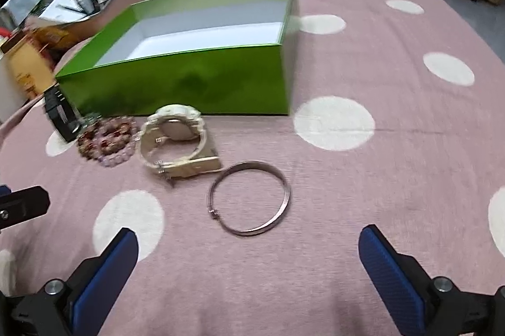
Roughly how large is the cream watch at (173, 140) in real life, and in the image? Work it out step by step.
Actual span ≈ 6.3 cm
Endpoints: (161, 107), (187, 177)
Apparent span = √((187 − 161)² + (177 − 107)²) = 75 px
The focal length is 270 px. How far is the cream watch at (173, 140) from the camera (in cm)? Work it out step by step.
Depth = focal length × actual span / apparent span = 270 × 6.3 / 75 = 22.7 cm
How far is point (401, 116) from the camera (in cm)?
22.1
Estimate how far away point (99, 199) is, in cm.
22.3
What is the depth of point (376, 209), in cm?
17.3
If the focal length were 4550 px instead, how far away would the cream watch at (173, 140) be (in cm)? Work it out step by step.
Depth = focal length × actual span / apparent span = 4550 × 6.3 / 75 = 382.2 cm
